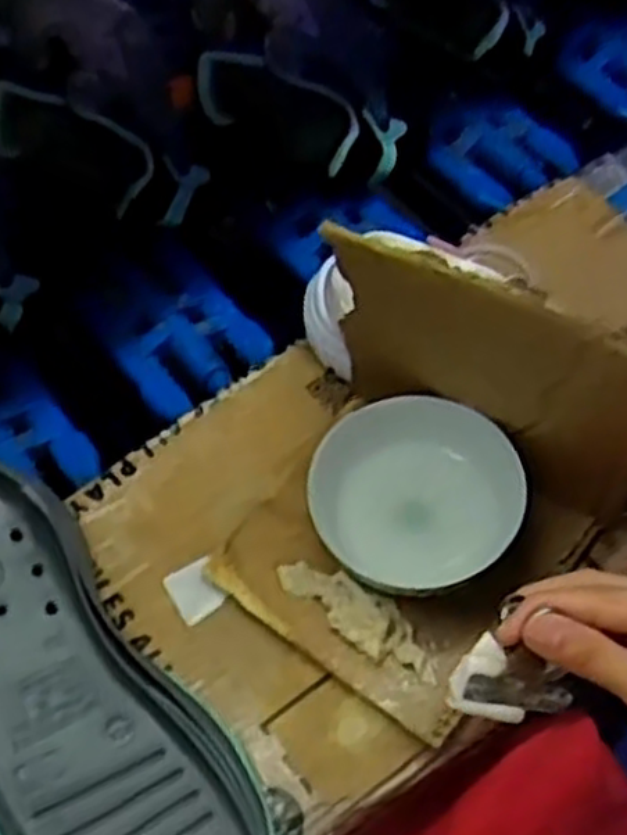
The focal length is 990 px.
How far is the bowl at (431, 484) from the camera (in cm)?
53.7
